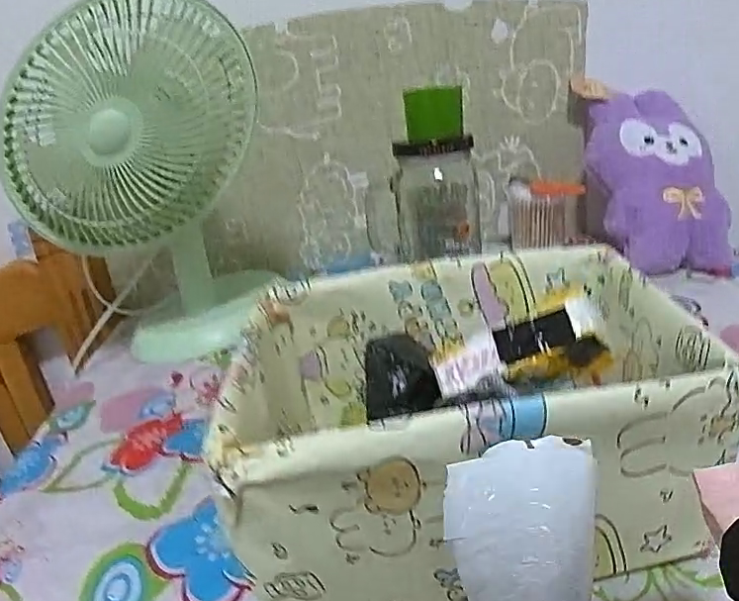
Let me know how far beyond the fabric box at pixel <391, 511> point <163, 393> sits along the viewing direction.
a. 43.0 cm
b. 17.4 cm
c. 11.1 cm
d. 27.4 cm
d
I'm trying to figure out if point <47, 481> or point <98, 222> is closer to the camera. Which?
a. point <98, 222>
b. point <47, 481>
b
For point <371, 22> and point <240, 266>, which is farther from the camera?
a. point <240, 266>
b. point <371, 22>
a
